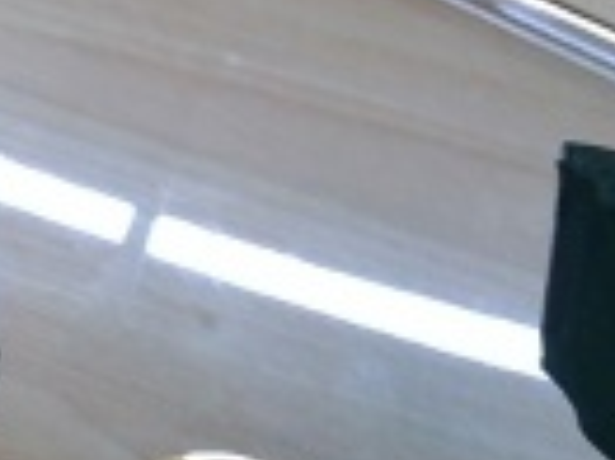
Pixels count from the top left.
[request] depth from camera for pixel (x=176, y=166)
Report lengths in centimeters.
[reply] 18.5 centimeters.
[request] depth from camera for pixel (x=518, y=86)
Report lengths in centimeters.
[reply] 19.7 centimeters.
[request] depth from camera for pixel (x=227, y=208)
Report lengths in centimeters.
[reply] 18.2 centimeters.
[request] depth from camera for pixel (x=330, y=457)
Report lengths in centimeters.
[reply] 16.4 centimeters.
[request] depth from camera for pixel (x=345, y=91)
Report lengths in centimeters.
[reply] 19.4 centimeters.
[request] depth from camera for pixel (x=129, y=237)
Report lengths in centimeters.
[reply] 17.8 centimeters.
